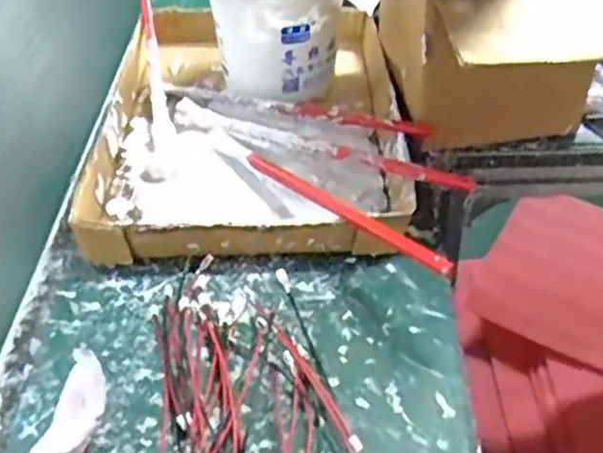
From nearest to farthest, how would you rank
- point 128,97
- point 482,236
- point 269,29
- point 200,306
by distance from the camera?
point 200,306, point 269,29, point 128,97, point 482,236

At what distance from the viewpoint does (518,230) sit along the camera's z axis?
1.135 m

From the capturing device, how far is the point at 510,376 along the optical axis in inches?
37.62

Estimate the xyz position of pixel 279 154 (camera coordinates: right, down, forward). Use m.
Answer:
(-0.018, -0.060, 0.558)

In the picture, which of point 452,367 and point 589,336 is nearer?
point 452,367

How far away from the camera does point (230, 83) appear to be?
2.059 feet

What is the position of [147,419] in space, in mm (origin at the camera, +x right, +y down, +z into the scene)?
(-88, 110, 397)

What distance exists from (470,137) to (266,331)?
29.3 cm

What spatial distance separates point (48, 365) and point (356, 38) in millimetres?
439

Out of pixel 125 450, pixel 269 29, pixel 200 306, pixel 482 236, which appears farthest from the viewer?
pixel 482 236

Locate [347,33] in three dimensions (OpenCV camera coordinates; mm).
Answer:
(47, -200, 695)

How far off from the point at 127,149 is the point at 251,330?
0.220m

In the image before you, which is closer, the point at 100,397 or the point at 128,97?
the point at 100,397

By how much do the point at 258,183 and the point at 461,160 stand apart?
17.4 cm

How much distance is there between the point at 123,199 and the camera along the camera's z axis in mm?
526

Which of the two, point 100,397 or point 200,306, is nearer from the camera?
point 100,397

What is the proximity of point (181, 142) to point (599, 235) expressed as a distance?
718 millimetres

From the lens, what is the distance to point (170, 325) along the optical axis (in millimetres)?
441

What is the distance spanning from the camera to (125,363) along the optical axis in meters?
0.426

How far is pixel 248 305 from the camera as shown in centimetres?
45.0

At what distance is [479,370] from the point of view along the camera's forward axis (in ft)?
3.185

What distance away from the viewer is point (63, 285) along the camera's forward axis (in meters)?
0.472

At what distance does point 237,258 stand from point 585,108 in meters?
0.320
